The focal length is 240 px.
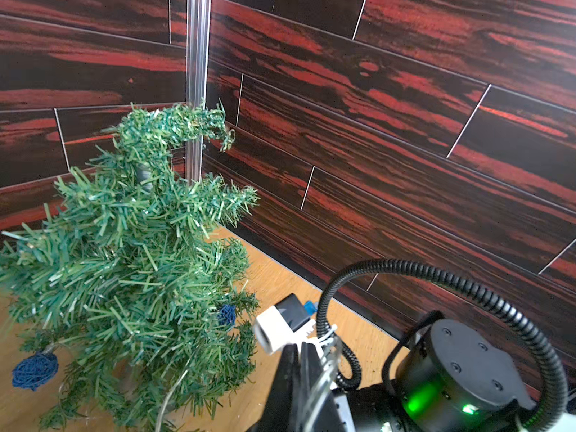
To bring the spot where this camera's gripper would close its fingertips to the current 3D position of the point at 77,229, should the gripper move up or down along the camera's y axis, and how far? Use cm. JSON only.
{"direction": "up", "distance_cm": 4.3}

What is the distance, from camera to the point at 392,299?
1.856 feet

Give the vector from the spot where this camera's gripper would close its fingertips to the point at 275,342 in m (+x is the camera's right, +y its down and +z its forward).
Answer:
(-0.013, 0.048, 0.108)

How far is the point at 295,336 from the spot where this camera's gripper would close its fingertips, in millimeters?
123

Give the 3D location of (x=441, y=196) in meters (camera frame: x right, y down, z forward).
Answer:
(0.281, -0.033, 0.435)

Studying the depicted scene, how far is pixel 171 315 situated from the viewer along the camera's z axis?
0.607ft

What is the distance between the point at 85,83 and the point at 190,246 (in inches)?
16.61

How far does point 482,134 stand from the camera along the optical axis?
37.6 centimetres

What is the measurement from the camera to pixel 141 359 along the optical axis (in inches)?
6.88

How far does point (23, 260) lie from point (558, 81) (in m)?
0.592

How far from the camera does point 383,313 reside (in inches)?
23.39

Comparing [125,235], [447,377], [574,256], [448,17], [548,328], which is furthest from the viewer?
[548,328]

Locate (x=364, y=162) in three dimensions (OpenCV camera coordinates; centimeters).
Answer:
(15.5, -10.0, 48.1)

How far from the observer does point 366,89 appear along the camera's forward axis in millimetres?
434

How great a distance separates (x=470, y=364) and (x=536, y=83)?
39.0cm

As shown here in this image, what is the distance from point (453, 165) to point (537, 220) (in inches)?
5.98

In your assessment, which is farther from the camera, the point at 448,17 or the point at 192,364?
the point at 448,17

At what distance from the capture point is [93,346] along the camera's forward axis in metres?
0.182

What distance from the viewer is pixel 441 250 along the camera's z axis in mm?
468

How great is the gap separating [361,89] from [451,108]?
0.150 metres

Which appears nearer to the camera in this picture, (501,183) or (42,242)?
(42,242)

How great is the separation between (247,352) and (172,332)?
0.405 feet

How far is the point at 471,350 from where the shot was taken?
0.165 m

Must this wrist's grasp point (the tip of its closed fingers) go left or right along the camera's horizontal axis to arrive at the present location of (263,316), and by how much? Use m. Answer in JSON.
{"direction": "left", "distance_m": 0.024}

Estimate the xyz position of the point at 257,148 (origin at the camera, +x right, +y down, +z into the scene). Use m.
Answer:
(-0.072, -0.153, 0.598)

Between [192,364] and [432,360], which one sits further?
[192,364]

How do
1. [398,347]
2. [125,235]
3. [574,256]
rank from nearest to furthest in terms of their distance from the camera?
[125,235], [398,347], [574,256]
